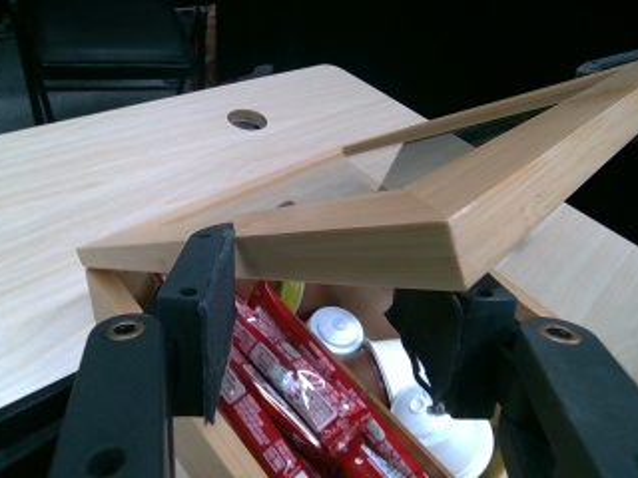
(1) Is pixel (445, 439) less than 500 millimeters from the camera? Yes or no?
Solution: Yes
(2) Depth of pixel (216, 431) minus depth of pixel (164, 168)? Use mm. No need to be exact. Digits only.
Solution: -235
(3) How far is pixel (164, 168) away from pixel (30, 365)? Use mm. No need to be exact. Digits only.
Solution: 228
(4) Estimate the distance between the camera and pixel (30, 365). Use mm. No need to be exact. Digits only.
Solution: 258
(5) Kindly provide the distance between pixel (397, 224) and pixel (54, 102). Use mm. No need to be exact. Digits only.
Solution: 1790
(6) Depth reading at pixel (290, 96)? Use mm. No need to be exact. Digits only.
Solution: 600
